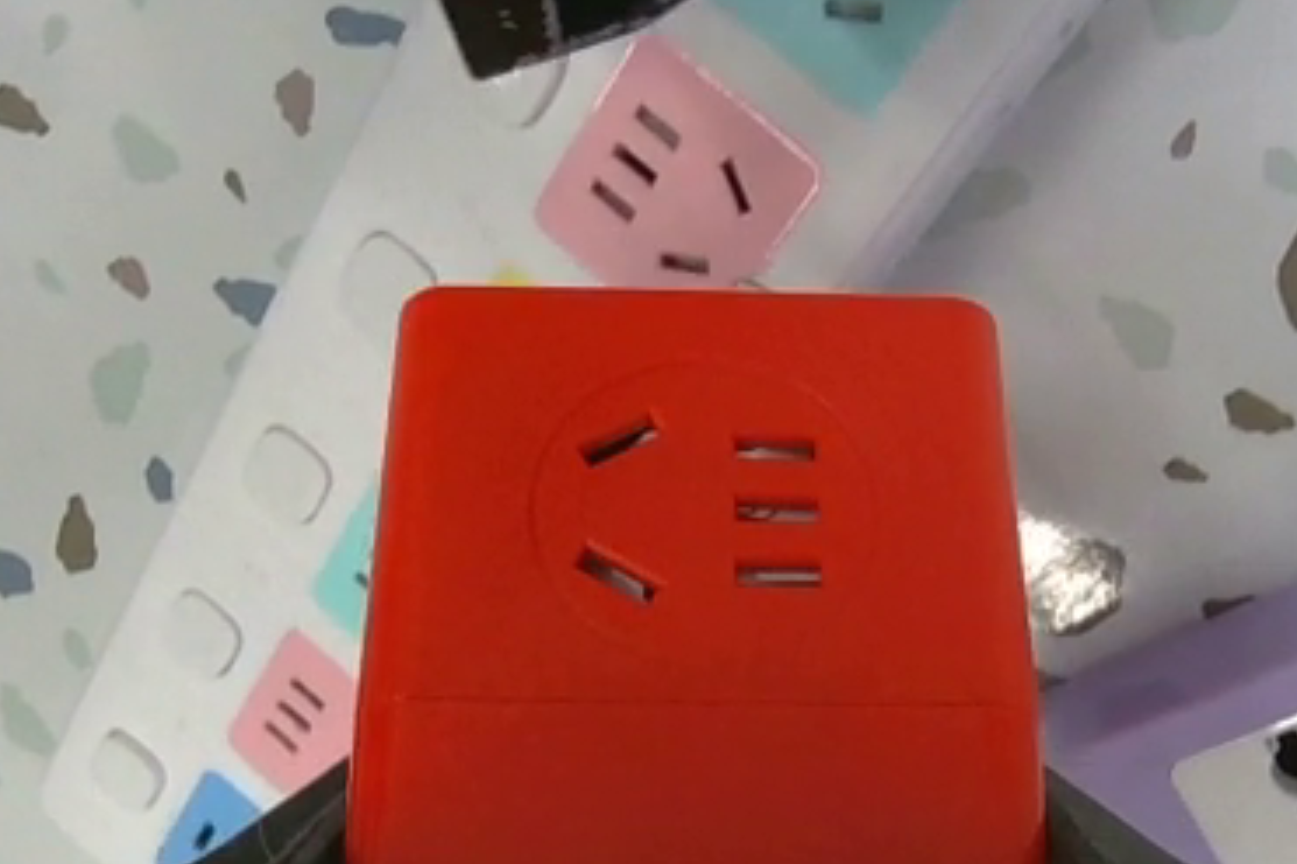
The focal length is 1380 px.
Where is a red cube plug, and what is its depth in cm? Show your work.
Location: (700, 697)
Endpoints: (368, 640), (1026, 640)
Size in pixels = 1026 - 368 = 658 px
Physical size: about 5.7 cm
Depth = focal length * physical size / size in pixels = 1380 * 5.7 / 658 = 12.0 cm
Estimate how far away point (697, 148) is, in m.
0.193
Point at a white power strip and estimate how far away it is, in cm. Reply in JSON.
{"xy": [788, 131], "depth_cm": 18.8}
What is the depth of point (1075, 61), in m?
0.201
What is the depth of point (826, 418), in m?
0.130
